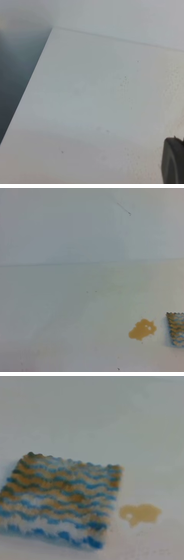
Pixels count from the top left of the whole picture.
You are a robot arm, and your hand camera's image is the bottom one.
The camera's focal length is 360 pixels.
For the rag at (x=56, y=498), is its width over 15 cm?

Nope.

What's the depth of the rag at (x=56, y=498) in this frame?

Roughly 33.0 cm.

